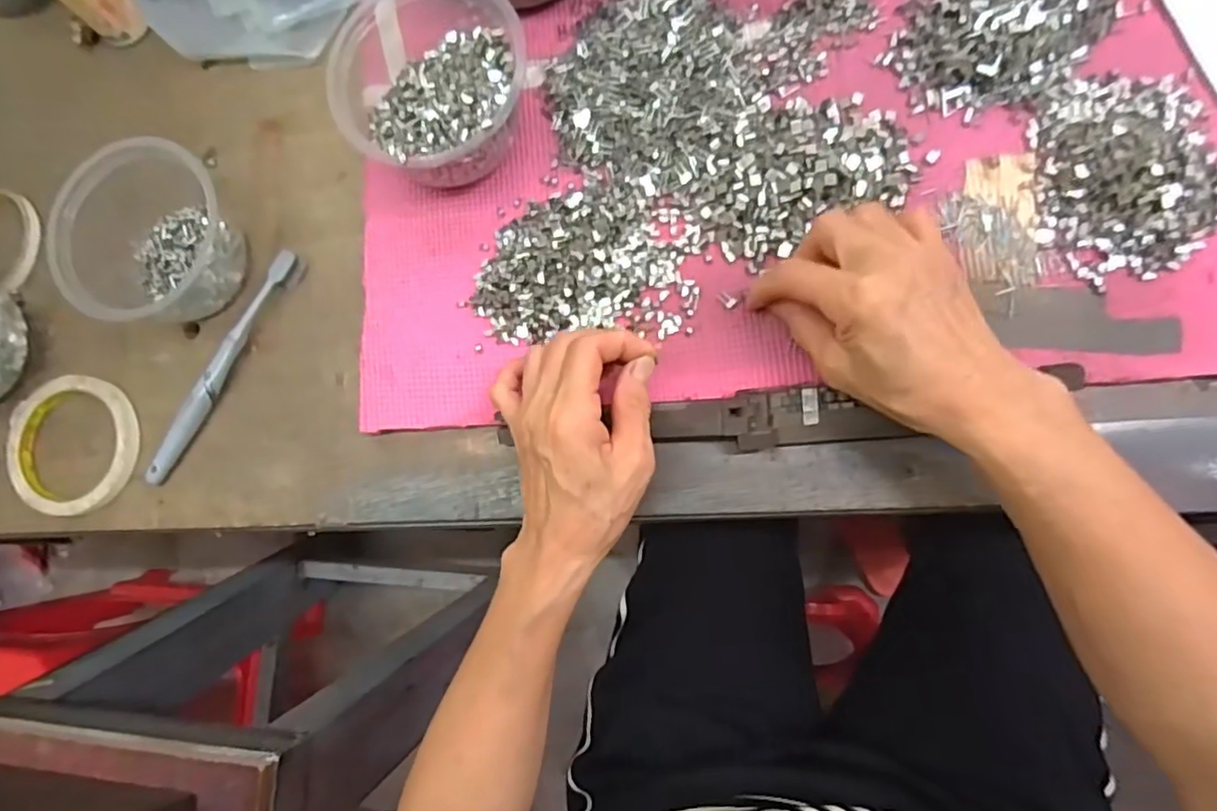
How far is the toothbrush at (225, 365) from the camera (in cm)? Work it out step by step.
Edges: (292, 251), (150, 484)
Physical size across the view ~ 18.4 cm
Size in pixels = sqrt((292 - 150)**2 + (484 - 251)**2) = 273 px
Focal length ~ 640 px
Depth = focal length * physical size / size in pixels = 640 * 18.4 / 273 = 43.1 cm
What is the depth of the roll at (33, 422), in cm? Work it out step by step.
Edges: (70, 374), (70, 517)
Physical size across the view ~ 9.9 cm
Size in pixels = 517 - 374 = 143 px
Depth = focal length * physical size / size in pixels = 640 * 9.9 / 143 = 44.3 cm
